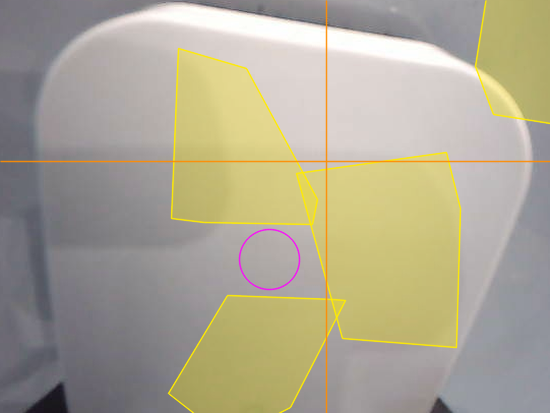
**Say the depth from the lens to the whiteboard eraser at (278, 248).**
0.070 m.

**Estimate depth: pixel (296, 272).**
0.071 m.

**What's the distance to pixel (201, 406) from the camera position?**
0.077 m.

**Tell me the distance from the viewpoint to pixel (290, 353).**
0.075 m.

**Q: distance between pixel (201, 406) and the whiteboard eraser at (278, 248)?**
0.030 m.

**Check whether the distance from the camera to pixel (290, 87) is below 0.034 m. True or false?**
False.

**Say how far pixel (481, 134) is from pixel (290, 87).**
0.028 m.

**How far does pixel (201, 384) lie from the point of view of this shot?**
0.076 m.

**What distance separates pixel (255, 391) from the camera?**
0.077 m.

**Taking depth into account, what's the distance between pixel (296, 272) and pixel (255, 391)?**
0.022 m.

